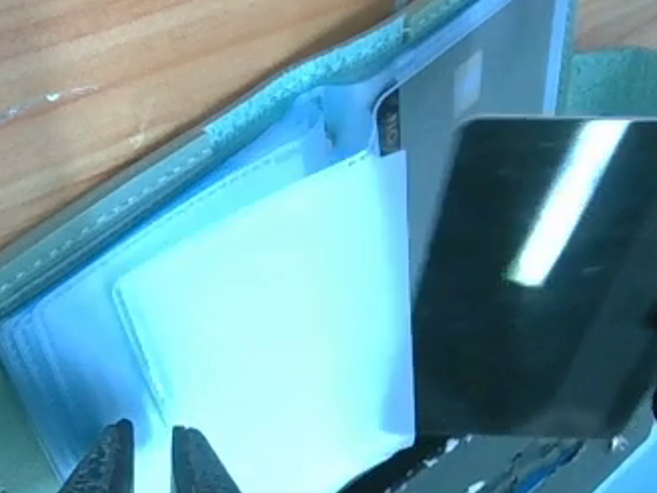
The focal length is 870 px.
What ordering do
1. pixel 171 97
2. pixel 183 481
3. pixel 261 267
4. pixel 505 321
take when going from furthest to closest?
pixel 505 321 > pixel 261 267 > pixel 171 97 > pixel 183 481

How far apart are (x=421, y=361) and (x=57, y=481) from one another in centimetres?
7.9

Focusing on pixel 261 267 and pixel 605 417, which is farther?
pixel 605 417

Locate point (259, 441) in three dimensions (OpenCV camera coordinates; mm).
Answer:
(-14, 39, 173)

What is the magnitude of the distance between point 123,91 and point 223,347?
2.02 inches

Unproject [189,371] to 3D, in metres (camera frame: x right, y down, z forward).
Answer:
(-0.025, 0.022, 0.151)

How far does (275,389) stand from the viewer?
6.69 inches

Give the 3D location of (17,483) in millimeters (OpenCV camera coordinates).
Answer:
(-51, 39, 133)

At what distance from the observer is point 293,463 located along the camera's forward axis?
0.184 m

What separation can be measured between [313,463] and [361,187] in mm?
63

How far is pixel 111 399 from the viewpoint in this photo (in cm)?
14.1

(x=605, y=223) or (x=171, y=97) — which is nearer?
(x=171, y=97)

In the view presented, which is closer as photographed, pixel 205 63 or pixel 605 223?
pixel 205 63

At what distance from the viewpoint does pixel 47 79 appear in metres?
0.115

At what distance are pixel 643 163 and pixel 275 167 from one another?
0.062 meters

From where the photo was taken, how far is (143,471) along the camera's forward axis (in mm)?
152

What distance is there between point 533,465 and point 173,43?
10.17 inches

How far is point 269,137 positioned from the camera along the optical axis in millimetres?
148

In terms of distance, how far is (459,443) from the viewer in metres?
0.283

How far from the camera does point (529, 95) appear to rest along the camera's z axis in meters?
0.198

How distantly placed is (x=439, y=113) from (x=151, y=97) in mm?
66

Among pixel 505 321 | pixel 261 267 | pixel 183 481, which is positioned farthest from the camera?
pixel 505 321

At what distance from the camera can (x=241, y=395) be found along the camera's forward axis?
0.535 ft
